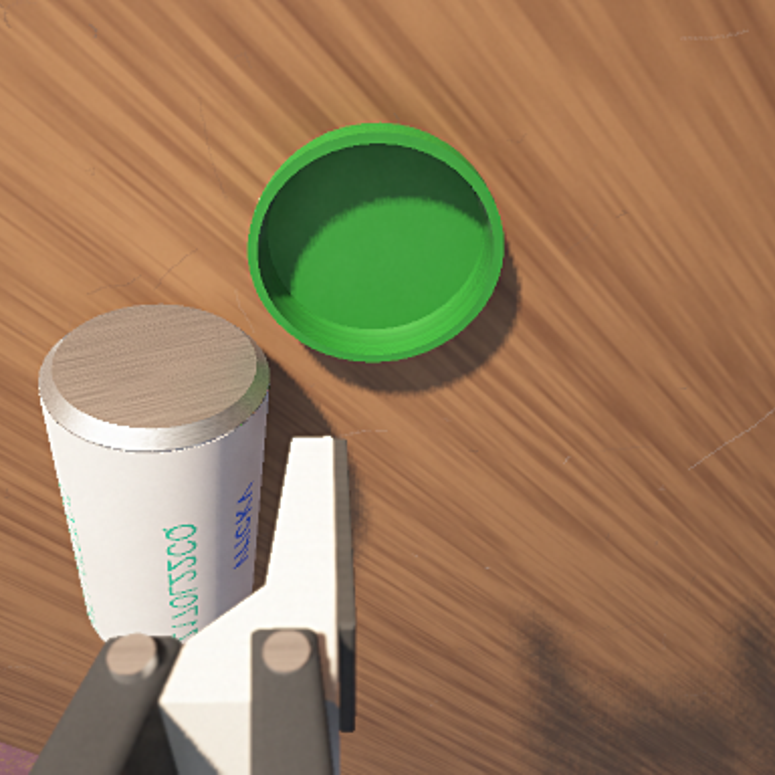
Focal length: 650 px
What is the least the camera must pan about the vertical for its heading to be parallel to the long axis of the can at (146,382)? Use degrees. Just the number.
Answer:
12
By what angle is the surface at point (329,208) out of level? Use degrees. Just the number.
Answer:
0
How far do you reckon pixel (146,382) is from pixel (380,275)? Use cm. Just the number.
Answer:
8
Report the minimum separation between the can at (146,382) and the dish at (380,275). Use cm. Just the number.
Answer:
1
